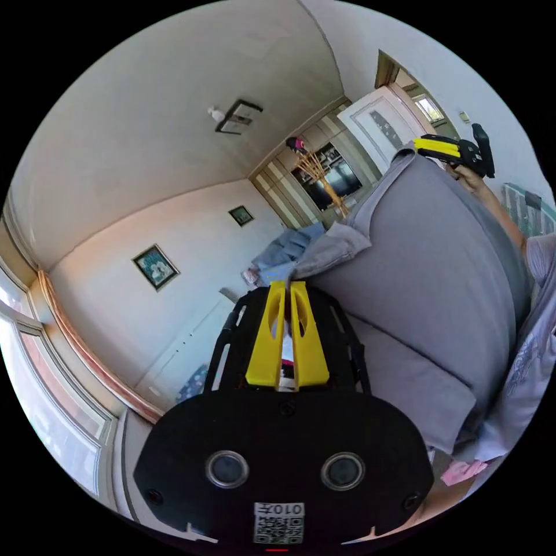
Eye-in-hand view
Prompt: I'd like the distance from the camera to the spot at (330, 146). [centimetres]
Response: I'd say 284.5 cm.

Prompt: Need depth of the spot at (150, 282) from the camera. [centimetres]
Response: 184.5 cm.

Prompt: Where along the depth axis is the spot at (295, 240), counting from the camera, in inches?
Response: Somewhere near 147.5 in.

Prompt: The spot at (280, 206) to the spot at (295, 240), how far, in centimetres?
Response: Estimated: 119.8 cm.

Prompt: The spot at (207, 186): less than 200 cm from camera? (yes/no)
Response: No

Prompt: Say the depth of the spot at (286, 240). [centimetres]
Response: Close to 369.1 cm.

